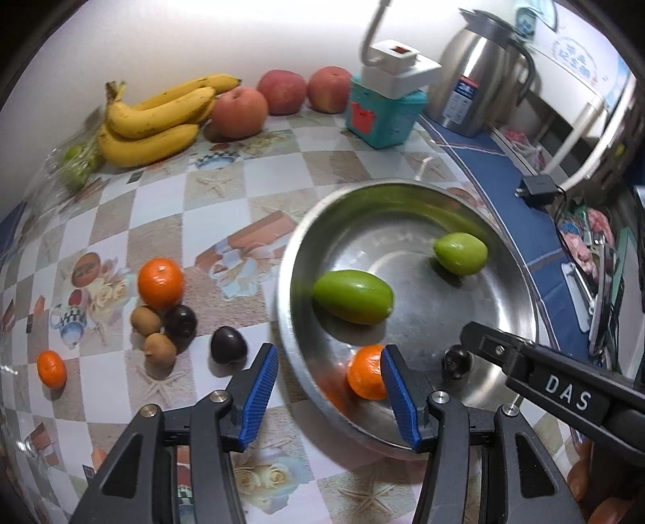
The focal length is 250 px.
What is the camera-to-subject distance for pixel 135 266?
181 millimetres

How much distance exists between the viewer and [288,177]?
0.24 metres

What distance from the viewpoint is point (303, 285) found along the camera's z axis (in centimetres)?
17.5

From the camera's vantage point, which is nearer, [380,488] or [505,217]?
[380,488]

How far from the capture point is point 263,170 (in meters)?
0.24

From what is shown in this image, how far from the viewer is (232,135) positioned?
249mm

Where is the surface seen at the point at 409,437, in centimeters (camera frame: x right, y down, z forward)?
(2.7, 5.0, 6.6)

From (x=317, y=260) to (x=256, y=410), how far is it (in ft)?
0.42

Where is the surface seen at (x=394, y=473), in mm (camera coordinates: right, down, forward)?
(51, 143, 141)

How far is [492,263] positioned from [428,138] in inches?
9.16

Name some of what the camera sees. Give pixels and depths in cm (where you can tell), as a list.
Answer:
- dark plum [456, 362]: 16.2 cm
- steel bowl [520, 290]: 19.1 cm
- power strip [402, 77]: 17.4 cm
- steel kettle [479, 80]
- small orange [51, 369]

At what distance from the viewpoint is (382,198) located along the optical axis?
0.21m

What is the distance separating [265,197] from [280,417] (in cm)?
19.3

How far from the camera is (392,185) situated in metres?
0.21

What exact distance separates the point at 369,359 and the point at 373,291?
4.5 cm

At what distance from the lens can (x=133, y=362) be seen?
0.490 ft

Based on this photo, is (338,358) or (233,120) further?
(233,120)

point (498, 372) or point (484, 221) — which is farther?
point (484, 221)
